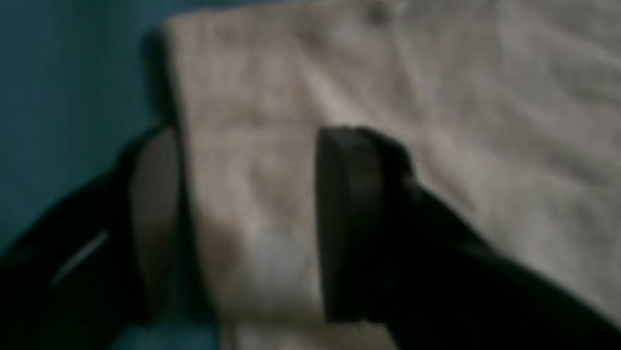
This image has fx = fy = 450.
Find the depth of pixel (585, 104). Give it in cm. roughly 17 cm
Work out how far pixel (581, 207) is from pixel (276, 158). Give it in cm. roughly 11 cm
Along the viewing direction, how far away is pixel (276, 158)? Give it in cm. roughly 15 cm
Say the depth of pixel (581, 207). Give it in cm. roughly 16 cm
